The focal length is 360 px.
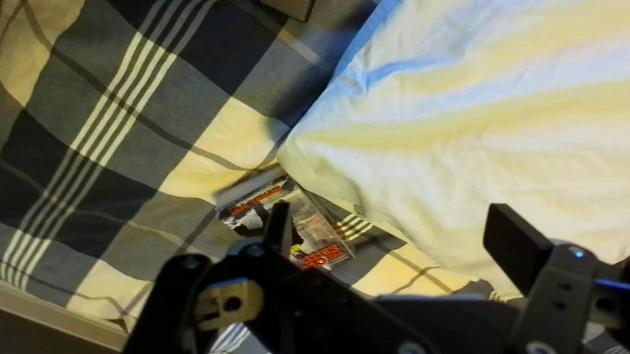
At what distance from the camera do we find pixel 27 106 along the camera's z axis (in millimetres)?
380

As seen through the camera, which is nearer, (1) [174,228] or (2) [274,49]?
(2) [274,49]

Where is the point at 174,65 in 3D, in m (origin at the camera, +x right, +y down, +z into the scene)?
(-0.138, -0.109, 0.348)

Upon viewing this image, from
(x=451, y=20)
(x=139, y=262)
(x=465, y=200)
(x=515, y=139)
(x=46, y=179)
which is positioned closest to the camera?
(x=451, y=20)

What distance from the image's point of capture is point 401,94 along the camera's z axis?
31.6 centimetres

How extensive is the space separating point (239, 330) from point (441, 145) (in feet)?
1.397

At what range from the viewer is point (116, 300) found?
1.730 ft

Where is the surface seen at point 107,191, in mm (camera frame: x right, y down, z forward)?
(-250, 15, 428)

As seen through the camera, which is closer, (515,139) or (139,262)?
(515,139)

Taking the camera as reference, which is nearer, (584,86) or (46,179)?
(584,86)

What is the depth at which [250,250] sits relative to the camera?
0.114 meters

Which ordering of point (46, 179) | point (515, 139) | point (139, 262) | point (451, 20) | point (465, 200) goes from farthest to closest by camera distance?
point (139, 262)
point (46, 179)
point (465, 200)
point (515, 139)
point (451, 20)

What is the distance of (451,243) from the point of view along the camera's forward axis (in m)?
0.426

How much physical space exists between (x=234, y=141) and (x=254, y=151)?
0.026 m

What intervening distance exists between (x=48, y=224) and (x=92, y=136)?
153mm

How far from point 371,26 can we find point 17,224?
48.2 cm

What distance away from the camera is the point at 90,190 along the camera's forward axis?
1.395 ft

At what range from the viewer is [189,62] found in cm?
34.7

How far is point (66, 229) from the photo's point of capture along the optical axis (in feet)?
1.500

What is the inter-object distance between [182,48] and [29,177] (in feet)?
0.823

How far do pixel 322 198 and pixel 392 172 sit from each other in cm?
11.5

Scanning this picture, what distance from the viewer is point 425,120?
0.326 m

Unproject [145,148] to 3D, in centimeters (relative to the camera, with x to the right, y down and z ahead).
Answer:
(-19.0, -3.3, 39.7)
